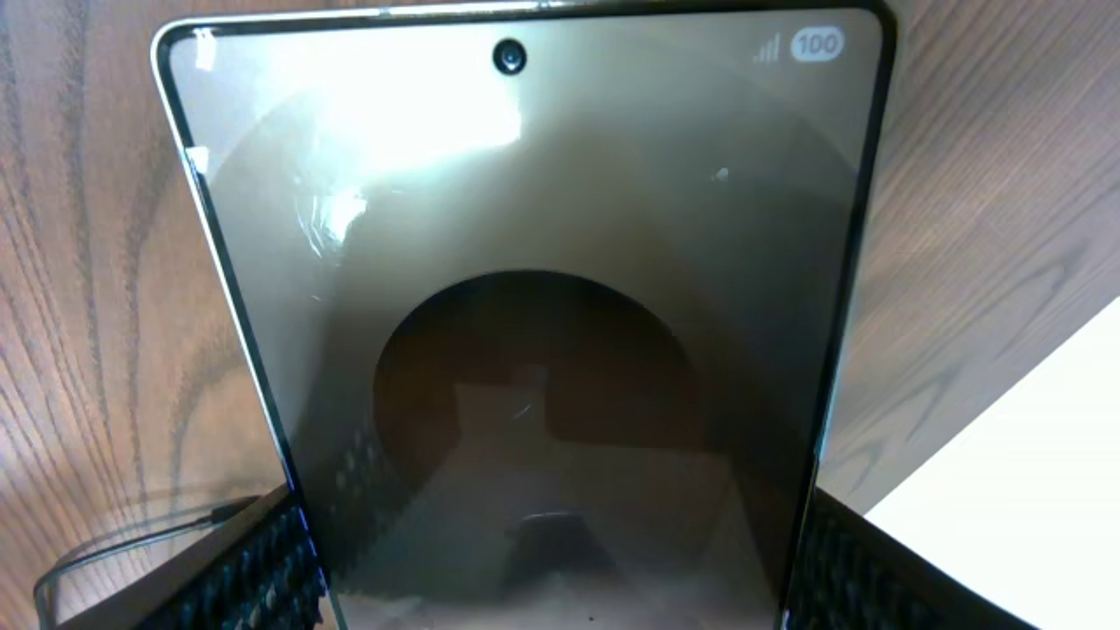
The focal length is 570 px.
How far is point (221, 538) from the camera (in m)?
0.073
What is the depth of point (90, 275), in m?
0.202
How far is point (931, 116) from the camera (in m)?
0.249
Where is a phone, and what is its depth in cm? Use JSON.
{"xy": [531, 191], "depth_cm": 7.1}
